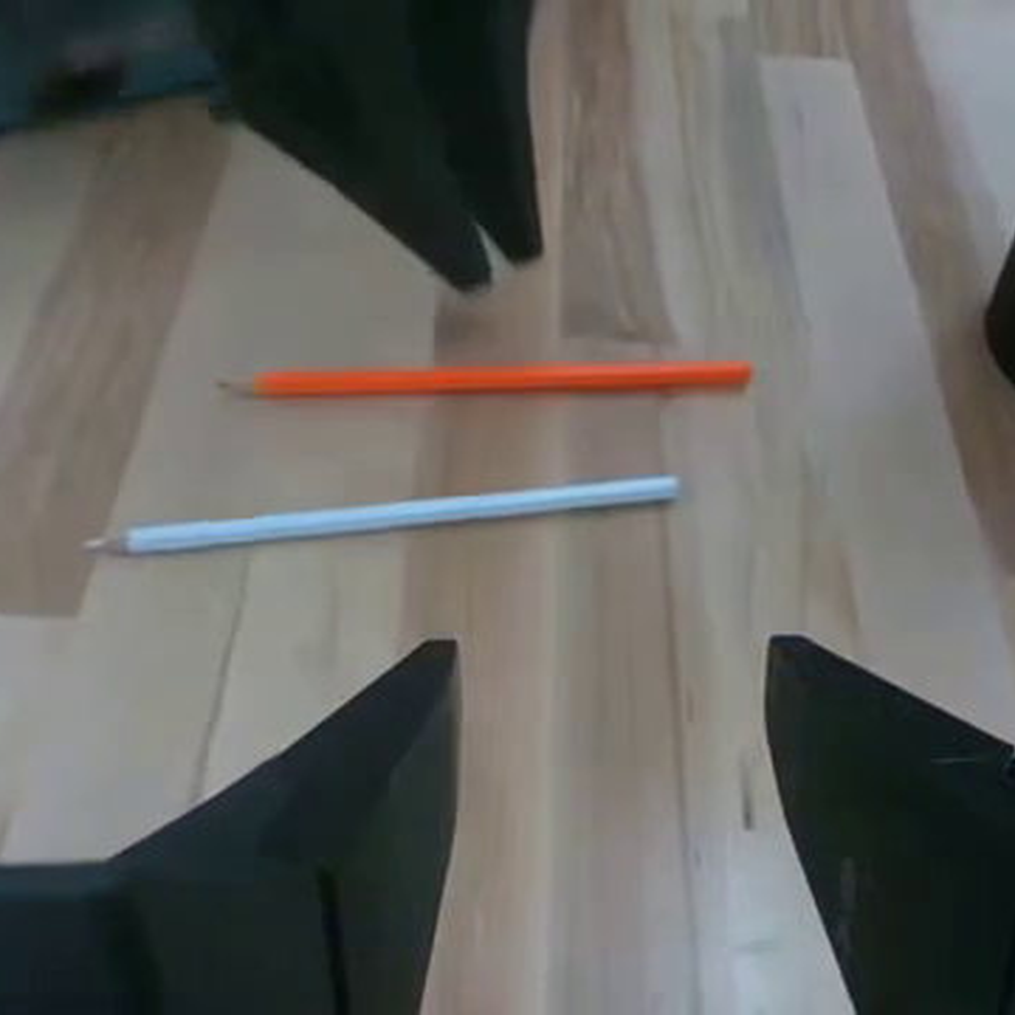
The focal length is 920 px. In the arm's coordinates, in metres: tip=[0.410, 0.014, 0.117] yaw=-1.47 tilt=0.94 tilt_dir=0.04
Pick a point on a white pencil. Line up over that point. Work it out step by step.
White pencil: pixel (627, 491)
Where the gripper would land: (524, 891)
Gap right in the picture ~ 0.031 m
Gap up in the picture ~ 0.115 m
Picture right, in the arm's axes = (cos(yaw), sin(yaw)) = (cos(-1.47), sin(-1.47)) = (0.101, -0.995)
Picture up, in the arm's axes = (-sin(yaw), cos(yaw)) = (0.995, 0.101)
Move = gap right * picture right + gap up * picture up = 0.031 * (0.101, -0.995) + 0.115 * (0.995, 0.101) = (0.118, -0.019) m
Target = tip + move = (0.410, 0.014) + (0.118, -0.019) = (0.528, -0.005) m
Distance to move = sqrt(0.118**2 + (-0.019)**2) = 0.120 m
Already lined up (within 0.02 m)? 0.120 >= 0.02, so no
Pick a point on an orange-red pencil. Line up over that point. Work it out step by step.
Orange-red pencil: pixel (534, 376)
Where the gripper would land: (524, 891)
Gap right in the picture ~ 0.002 m
Gap up in the picture ~ 0.160 m
Picture right, in the arm's axes = (cos(yaw), sin(yaw)) = (cos(-1.47), sin(-1.47)) = (0.101, -0.995)
Picture up, in the arm's axes = (-sin(yaw), cos(yaw)) = (0.995, 0.101)
Move = gap right * picture right + gap up * picture up = 0.002 * (0.101, -0.995) + 0.160 * (0.995, 0.101) = (0.159, 0.014) m
Target = tip + move = (0.410, 0.014) + (0.159, 0.014) = (0.569, 0.028) m
Distance to move = sqrt(0.159**2 + 0.014**2) = 0.160 m
Already lined up (within 0.02 m)? 0.160 >= 0.02, so no
